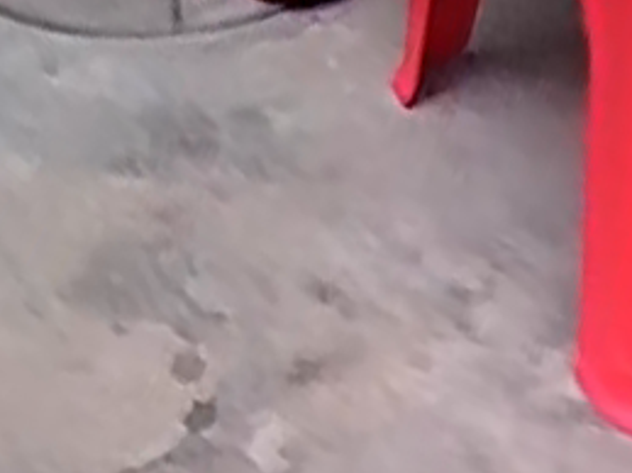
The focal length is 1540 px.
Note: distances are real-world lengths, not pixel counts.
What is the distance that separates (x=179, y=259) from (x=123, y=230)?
61mm

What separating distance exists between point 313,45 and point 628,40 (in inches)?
15.04

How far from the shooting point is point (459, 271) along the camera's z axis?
956 mm

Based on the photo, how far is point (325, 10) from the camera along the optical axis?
4.208 ft

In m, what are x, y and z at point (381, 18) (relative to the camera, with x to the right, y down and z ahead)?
(0.054, -0.179, 1.259)

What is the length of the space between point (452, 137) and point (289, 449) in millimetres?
354

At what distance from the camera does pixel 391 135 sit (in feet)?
3.629

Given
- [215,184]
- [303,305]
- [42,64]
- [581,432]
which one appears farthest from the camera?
[42,64]

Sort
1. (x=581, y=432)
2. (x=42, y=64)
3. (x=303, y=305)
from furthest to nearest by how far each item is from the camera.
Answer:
(x=42, y=64)
(x=303, y=305)
(x=581, y=432)

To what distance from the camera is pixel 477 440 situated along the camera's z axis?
32.88 inches

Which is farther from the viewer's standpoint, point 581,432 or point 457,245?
point 457,245

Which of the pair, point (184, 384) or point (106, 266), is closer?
point (184, 384)

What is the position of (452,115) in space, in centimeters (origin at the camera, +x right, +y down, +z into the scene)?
(9.9, -8.8, 112.0)

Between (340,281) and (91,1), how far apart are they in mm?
435

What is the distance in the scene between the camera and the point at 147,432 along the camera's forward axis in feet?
2.764

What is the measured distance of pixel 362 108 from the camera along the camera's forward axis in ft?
3.731

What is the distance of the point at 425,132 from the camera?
3.656ft

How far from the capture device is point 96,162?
3.552ft

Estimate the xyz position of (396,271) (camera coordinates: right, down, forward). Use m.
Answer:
(0.050, 0.022, 0.961)

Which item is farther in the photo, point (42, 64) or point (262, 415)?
point (42, 64)

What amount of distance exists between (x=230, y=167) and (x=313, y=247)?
0.101 m

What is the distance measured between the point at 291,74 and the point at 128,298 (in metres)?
0.252

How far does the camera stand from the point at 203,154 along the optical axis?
1065 millimetres
